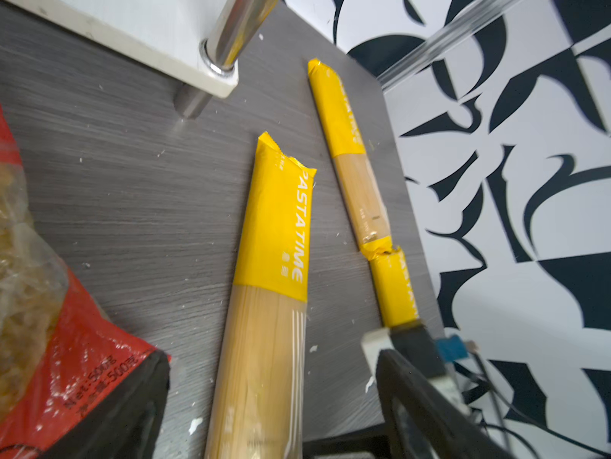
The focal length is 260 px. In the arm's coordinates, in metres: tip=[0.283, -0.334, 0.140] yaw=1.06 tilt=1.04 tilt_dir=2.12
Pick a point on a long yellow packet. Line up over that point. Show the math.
Long yellow packet: at (255, 429)
Going straight down, the gripper lands at: (155, 351)
Error right in the image ≈ 0.068 m
Error up in the image ≈ -0.049 m
Image right, in the arm's axes = (cos(yaw), sin(yaw)) = (cos(1.06), sin(1.06)) = (0.489, 0.872)
Image up, in the arm's axes = (-sin(yaw), cos(yaw)) = (-0.872, 0.489)
Move = error right × image right + error up × image up = 0.068 × (0.489, 0.872) + (-0.049) × (-0.872, 0.489) = (0.076, 0.035) m
New position = tip + move = (0.283, -0.334) + (0.076, 0.035) = (0.359, -0.299) m
Length of the move = √(0.076² + 0.035²) = 0.084 m
Lined up to begin with (within 0.02 m)? 0.084 ≥ 0.02, so no
